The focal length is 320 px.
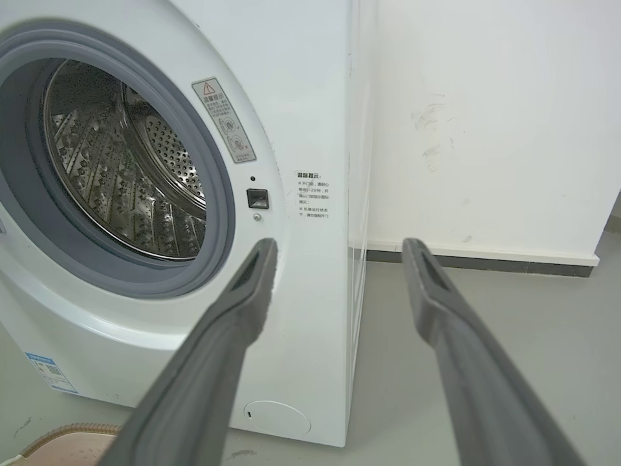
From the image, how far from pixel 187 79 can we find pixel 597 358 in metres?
0.939

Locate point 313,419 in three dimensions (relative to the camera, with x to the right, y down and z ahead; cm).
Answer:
(0.5, 30.2, 51.4)

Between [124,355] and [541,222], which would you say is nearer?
[124,355]

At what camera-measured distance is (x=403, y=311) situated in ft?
2.754

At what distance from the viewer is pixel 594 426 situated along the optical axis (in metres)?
0.533

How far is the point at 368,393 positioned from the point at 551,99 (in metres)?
0.783

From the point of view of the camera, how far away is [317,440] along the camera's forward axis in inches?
21.58

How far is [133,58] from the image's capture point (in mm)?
300

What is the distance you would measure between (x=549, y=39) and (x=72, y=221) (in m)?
0.984

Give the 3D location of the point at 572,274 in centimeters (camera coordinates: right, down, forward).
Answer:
(78.6, 12.6, 88.2)

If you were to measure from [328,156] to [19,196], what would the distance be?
43.8cm

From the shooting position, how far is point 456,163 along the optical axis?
81.8cm

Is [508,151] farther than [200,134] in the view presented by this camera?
Yes

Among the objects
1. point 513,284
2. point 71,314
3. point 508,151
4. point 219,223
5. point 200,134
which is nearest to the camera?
point 200,134

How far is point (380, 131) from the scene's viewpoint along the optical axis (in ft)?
2.711

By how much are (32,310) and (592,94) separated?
3.880ft

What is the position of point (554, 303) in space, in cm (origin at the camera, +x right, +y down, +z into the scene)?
(66.1, 19.3, 80.4)

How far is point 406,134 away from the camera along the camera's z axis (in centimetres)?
81.4

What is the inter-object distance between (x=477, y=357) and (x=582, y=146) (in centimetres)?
93.5

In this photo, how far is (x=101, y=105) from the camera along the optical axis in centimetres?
67.7

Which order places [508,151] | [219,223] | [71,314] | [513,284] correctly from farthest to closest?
[513,284] → [508,151] → [71,314] → [219,223]

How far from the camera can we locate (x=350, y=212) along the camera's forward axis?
33.4 cm

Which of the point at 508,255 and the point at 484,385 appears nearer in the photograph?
the point at 484,385
